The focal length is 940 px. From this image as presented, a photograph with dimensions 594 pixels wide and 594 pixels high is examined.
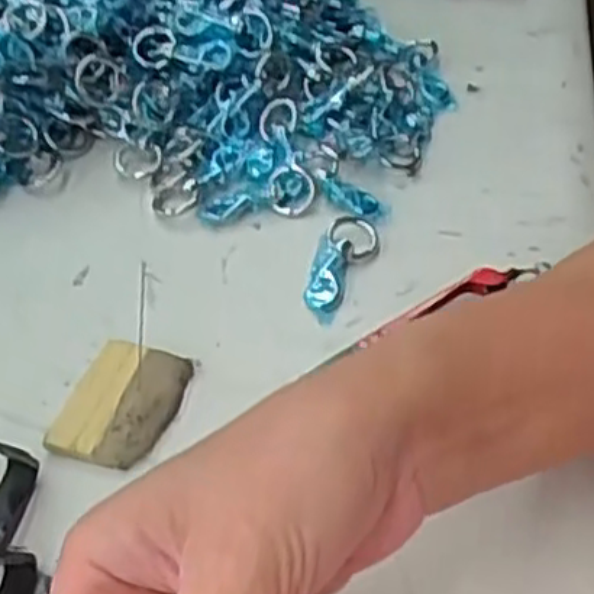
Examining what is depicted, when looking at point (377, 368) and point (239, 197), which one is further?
point (239, 197)

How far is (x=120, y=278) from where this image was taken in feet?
1.380

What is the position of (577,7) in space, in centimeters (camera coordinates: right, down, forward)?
(15.5, -15.9, 52.6)

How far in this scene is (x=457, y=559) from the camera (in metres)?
0.309

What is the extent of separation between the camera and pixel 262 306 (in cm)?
40.4

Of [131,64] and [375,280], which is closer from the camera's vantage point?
[375,280]

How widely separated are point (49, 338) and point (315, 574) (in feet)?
0.708

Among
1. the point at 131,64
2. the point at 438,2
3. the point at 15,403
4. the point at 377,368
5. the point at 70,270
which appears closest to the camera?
the point at 377,368

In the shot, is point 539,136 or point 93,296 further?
point 539,136

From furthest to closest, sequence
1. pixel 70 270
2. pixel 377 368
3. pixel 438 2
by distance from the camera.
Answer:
pixel 438 2
pixel 70 270
pixel 377 368

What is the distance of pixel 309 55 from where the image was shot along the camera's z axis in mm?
489

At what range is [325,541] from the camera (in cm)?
22.3

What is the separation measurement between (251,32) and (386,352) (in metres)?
0.280

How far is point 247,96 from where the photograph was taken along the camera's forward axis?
472 millimetres

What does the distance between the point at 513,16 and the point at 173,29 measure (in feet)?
0.608

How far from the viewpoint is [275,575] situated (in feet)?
0.705

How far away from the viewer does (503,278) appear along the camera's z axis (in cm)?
39.0

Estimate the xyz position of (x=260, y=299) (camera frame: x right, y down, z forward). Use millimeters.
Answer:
(-16, 1, 407)

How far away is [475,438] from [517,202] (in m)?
0.185

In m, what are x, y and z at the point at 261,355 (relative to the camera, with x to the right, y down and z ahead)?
(-0.014, 0.024, 0.385)

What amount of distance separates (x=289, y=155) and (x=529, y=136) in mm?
119

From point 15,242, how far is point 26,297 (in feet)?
0.115

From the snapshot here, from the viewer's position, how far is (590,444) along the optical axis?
308 mm
